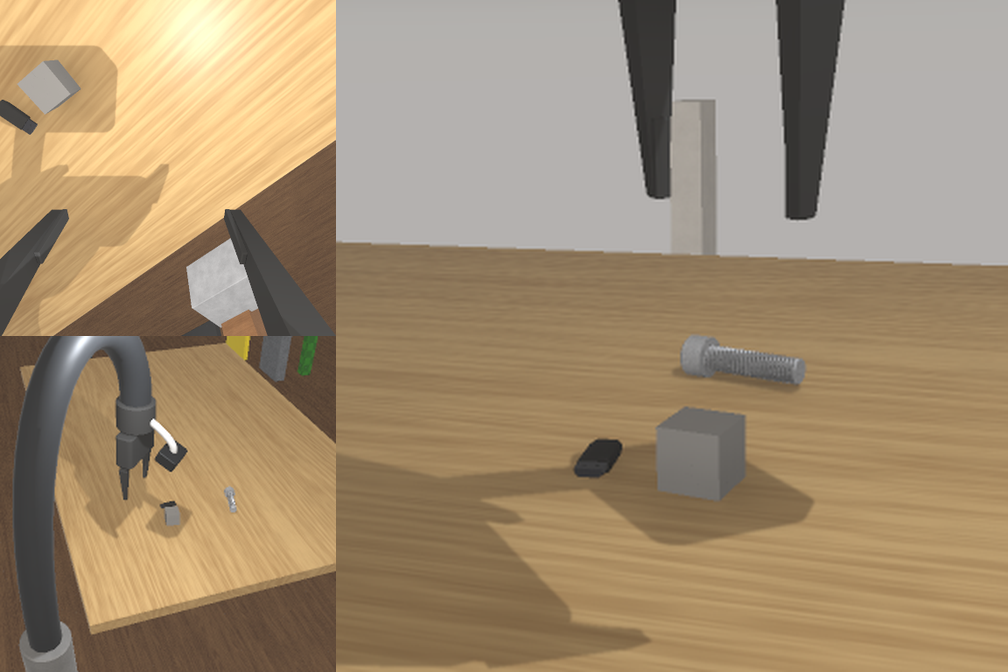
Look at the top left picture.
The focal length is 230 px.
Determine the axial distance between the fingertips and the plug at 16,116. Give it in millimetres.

Approximately 130 millimetres.

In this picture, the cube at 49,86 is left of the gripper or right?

I'd say left.

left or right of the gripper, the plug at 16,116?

Looks like left.

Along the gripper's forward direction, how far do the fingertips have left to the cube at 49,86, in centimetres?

The cube at 49,86: 10.8 centimetres.

